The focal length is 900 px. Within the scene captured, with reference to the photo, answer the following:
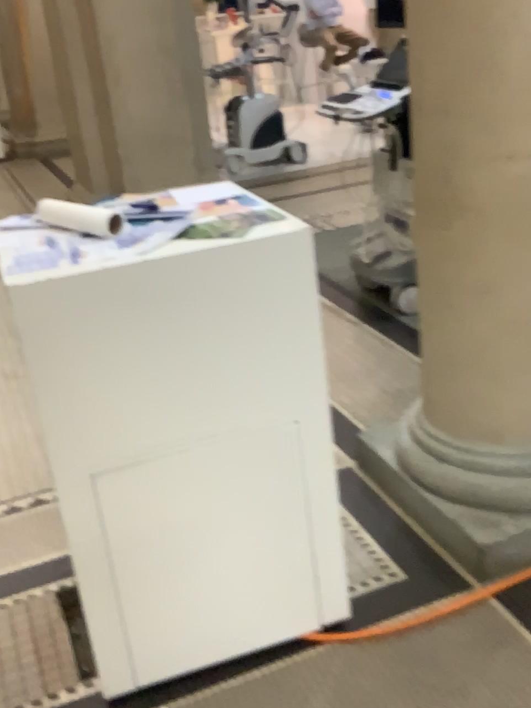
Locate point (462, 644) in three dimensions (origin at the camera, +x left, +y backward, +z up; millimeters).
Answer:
(-456, -2057, -673)

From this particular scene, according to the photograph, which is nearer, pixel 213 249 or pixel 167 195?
pixel 213 249

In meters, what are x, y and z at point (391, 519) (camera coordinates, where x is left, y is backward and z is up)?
(-0.36, -2.55, -0.47)

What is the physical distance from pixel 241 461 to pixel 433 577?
72cm

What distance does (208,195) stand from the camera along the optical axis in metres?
2.10

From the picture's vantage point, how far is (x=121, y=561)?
190 cm

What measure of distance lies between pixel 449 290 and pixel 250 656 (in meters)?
1.02

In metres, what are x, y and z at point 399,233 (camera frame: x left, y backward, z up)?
(-0.61, -4.07, 0.55)

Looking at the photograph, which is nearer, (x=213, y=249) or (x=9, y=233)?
(x=213, y=249)

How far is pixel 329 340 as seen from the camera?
12.5 ft

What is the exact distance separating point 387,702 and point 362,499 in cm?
80

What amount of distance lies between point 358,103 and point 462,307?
6.01ft

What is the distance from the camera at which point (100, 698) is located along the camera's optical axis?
2025mm

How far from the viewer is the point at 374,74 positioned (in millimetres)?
3979

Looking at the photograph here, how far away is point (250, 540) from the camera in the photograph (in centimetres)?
198

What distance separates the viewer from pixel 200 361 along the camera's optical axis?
181 cm

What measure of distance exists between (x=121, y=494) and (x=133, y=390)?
0.23m

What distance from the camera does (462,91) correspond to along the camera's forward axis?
2.04 metres

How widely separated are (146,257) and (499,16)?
37.3 inches

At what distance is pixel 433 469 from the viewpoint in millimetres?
2456
